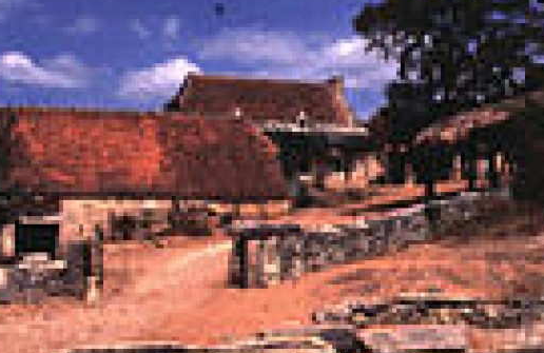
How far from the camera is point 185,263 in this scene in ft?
55.2

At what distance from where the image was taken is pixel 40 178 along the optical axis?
820 inches

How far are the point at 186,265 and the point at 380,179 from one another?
77.7ft

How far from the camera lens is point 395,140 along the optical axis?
30254mm

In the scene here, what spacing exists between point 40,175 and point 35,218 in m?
2.25

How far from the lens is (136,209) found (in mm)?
22024

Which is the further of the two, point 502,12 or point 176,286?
point 502,12

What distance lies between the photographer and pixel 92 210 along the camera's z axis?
21148 millimetres

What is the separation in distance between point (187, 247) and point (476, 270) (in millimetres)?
11503

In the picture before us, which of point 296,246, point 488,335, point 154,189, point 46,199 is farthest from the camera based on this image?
point 154,189

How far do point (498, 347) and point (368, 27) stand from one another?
77.6 ft

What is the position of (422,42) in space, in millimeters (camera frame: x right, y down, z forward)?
(8115, -7202, 30448)

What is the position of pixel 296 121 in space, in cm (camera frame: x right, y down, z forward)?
(171, -376, 3862)

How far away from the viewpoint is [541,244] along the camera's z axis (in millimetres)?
13317

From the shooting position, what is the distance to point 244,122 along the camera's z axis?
2900cm

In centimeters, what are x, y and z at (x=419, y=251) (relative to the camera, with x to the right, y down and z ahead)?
(386, 197, 1450)

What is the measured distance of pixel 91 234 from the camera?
822 inches

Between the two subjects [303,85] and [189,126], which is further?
[303,85]

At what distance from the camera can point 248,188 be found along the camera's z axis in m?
24.8

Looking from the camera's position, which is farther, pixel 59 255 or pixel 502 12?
pixel 502 12

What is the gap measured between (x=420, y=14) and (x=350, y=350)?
24.2 metres

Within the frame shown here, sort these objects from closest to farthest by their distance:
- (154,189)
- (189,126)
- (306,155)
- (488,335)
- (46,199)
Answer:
(488,335), (46,199), (154,189), (189,126), (306,155)

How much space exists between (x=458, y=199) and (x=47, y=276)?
1126 cm
